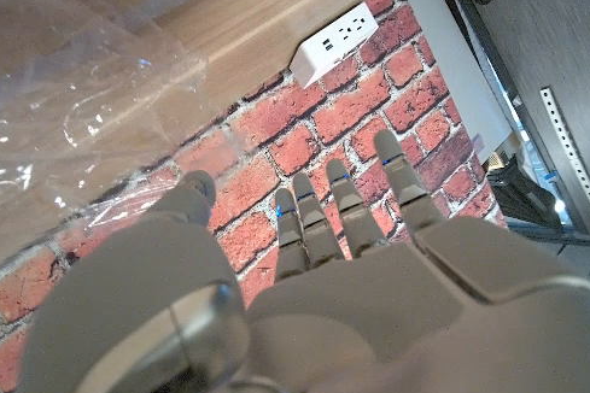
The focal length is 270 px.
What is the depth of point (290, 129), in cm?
47.8
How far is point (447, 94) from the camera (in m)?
0.590
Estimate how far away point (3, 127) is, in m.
0.165
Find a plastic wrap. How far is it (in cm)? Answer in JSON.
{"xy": [59, 97], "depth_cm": 17.5}
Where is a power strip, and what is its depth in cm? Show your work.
Position in the image: (327, 47)
Edges: (294, 72), (371, 15)
Size in pixels = √((371 − 294)² + (72 − 15)²) = 96 px
Actual size ≈ 14.8 cm
Depth = focal length × actual size / size in pixels = 270 × 14.8 / 96 = 41.6 cm
